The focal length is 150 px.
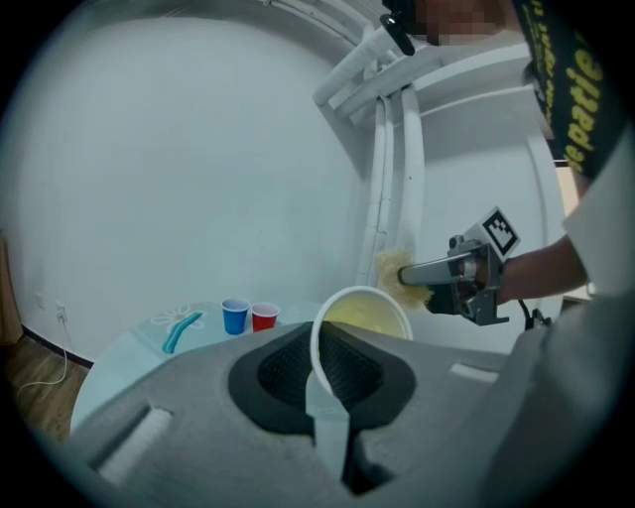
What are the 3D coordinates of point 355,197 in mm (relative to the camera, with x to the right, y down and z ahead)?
(278, -383, 1045)

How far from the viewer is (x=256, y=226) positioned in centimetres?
70.9

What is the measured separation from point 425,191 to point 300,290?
2.976 ft

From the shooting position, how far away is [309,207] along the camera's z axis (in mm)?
854

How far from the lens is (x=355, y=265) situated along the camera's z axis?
109.6 centimetres

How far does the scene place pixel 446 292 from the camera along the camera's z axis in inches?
6.71

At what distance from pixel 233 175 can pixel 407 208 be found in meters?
0.793

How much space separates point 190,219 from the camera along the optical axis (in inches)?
21.31

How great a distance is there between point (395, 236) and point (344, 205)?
472 mm

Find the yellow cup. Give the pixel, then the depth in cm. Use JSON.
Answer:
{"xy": [359, 317], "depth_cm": 12.7}

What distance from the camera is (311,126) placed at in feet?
2.639

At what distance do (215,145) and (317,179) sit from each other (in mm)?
583

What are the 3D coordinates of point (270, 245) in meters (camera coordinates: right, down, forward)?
(-0.245, -0.023, 0.754)

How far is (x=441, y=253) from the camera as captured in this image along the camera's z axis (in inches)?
23.73

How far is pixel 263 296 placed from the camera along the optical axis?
2.470 feet

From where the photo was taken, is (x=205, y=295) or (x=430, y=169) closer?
(x=205, y=295)

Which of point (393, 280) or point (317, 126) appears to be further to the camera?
point (317, 126)

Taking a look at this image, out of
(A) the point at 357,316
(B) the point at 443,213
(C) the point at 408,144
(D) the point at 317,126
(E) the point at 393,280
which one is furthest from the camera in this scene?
(D) the point at 317,126
